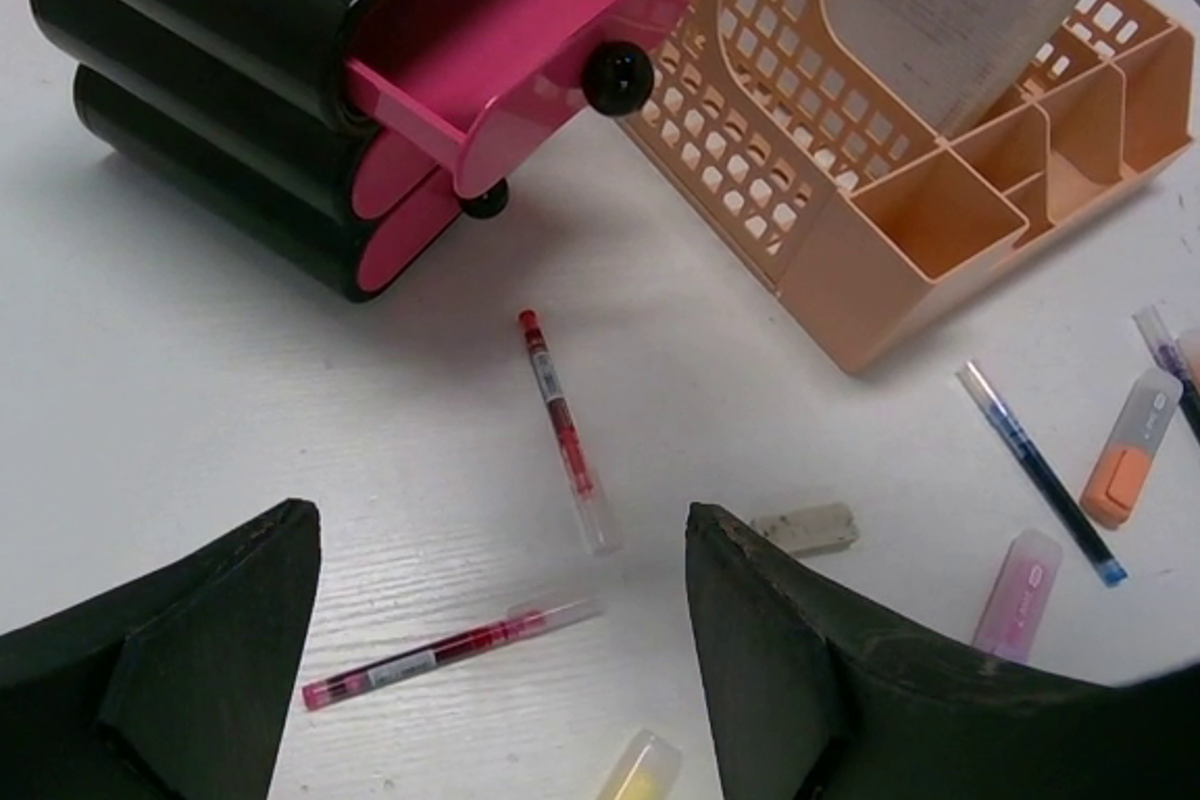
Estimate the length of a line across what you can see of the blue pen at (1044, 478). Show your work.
Real span ≈ 14.1 cm
Opposite edges: (965, 367), (1119, 583)
Apparent span = √((1119 − 965)² + (583 − 367)²) = 265 px
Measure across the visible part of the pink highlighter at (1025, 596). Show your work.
Real span ≈ 2.7 cm
Opposite edges: (994, 585), (1045, 603)
Apparent span = √((1045 − 994)² + (603 − 585)²) = 54 px
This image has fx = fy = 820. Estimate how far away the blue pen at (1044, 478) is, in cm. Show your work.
Depth = focal length × real span / apparent span = 820 × 14.1 / 265 = 43.6 cm
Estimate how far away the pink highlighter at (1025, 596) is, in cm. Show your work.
Depth = focal length × real span / apparent span = 820 × 2.7 / 54 = 41.0 cm
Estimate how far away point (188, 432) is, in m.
0.406
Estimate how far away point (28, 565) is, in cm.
36.6
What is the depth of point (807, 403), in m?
0.461
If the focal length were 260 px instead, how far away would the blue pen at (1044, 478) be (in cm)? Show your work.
Depth = focal length × real span / apparent span = 260 × 14.1 / 265 = 13.8 cm
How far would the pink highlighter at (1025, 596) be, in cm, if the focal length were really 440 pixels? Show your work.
Depth = focal length × real span / apparent span = 440 × 2.7 / 54 = 22.0 cm
